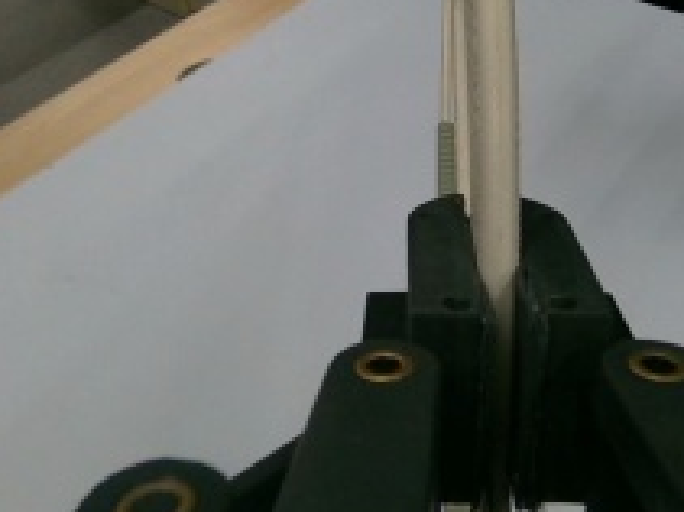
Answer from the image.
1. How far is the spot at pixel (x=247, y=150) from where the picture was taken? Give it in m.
0.47 m
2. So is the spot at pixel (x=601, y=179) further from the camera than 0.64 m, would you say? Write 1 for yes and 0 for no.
0
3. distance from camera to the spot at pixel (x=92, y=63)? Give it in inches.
67 in
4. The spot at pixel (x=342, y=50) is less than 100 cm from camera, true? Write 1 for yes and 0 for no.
1
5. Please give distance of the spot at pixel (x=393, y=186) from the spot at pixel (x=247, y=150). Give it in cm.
10 cm
